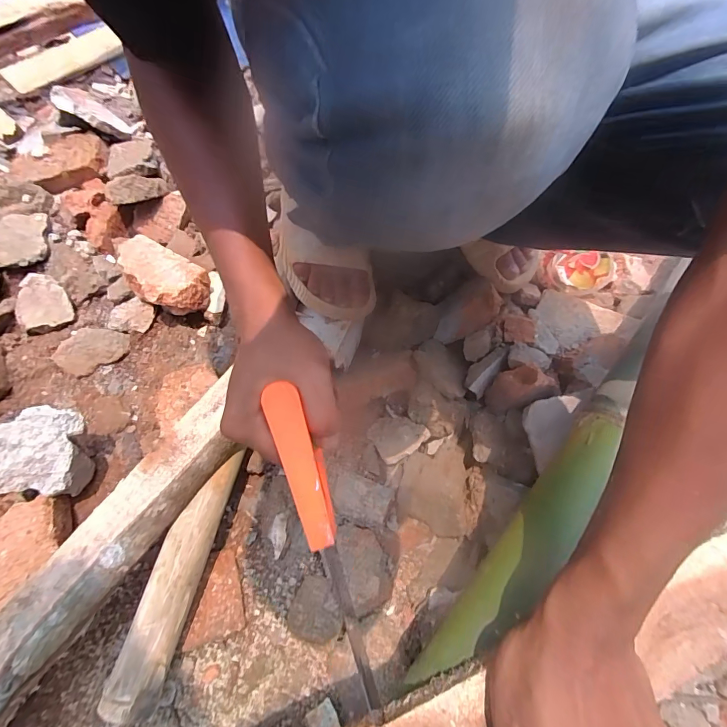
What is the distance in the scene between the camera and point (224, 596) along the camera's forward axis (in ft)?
1.374

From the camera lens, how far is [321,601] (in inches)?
16.14

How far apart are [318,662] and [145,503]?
23.6 cm

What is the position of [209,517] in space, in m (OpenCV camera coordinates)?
(-0.157, 0.156, 0.404)

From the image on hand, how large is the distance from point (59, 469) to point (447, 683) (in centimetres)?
41.4

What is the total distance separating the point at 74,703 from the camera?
1.263ft

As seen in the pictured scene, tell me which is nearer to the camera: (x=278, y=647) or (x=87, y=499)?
(x=278, y=647)

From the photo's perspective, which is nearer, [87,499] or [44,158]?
[87,499]

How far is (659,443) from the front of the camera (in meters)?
0.212

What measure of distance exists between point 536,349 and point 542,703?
42.3 cm

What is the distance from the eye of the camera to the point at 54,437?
408 mm

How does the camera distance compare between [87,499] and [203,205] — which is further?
[87,499]

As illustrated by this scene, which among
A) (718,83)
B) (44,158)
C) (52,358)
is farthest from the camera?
(44,158)

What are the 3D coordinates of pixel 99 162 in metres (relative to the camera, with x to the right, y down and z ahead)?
(-0.440, -0.336, 0.665)

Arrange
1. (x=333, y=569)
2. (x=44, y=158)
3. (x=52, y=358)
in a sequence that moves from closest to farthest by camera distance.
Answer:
1. (x=333, y=569)
2. (x=52, y=358)
3. (x=44, y=158)

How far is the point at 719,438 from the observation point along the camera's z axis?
0.632 feet

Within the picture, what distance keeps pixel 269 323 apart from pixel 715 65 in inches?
13.22

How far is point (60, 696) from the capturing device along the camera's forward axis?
0.386 metres

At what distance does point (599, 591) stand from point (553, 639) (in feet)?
0.133

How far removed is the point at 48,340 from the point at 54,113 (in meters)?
0.470

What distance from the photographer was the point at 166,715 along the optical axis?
1.251ft

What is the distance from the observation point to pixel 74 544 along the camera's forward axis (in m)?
0.355

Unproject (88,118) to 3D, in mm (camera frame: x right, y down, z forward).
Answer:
(-450, -401, 651)
